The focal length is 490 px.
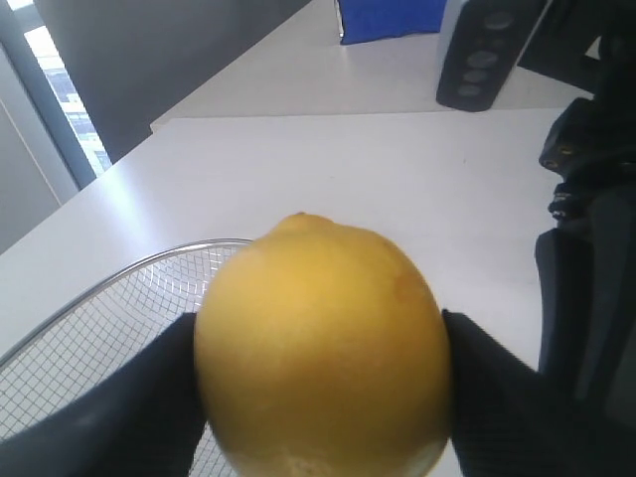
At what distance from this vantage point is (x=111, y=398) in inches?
3.08

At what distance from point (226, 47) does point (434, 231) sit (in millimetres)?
1010

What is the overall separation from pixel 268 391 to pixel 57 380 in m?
0.303

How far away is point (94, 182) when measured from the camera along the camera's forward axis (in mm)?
675

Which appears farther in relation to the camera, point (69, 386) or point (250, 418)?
point (69, 386)

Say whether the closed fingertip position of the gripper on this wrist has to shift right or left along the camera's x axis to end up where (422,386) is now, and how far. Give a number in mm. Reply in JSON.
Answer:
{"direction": "right", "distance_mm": 18}

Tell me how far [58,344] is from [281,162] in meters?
0.348

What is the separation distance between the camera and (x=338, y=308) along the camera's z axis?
0.290ft

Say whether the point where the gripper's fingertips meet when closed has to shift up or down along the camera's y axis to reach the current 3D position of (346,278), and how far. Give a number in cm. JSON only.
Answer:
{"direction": "up", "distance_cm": 2.0}

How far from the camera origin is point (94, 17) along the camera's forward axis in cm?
95.4

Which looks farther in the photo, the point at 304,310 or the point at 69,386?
the point at 69,386

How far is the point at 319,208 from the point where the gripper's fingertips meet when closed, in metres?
0.395

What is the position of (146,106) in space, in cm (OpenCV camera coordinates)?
(-38.0, -24.5, 109.9)

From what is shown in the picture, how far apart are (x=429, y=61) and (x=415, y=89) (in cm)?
13.3

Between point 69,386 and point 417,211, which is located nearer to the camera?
point 69,386

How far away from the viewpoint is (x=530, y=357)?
321 millimetres

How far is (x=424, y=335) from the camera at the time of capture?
9.3 centimetres

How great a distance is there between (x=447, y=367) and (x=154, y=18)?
1138mm

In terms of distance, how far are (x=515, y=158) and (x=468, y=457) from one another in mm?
474

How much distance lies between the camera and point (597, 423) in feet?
0.236

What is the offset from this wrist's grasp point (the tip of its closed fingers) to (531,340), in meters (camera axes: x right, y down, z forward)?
(0.142, 0.051, 0.211)

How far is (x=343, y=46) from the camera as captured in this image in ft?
3.369

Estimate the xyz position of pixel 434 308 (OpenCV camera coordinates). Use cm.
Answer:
(2.5, 1.9, 10.2)

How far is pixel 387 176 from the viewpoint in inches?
21.34

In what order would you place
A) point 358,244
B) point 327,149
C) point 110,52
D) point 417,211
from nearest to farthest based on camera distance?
1. point 358,244
2. point 417,211
3. point 327,149
4. point 110,52

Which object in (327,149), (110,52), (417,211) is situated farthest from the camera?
(110,52)

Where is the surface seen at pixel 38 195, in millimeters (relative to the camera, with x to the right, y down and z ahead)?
(-587, -45, 1042)
